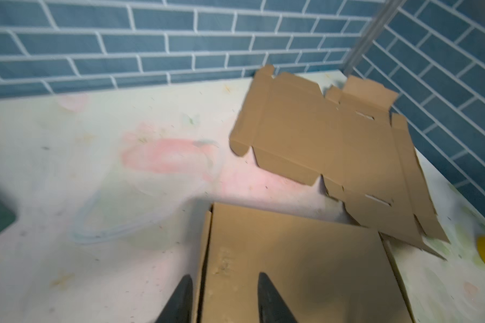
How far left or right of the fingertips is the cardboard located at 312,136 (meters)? 0.223 metres right to line up with the cardboard located at 312,136.
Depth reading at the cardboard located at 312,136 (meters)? The camera is 0.442 metres from the cardboard located at 312,136.
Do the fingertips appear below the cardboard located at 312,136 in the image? Yes.
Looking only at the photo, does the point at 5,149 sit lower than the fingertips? No.
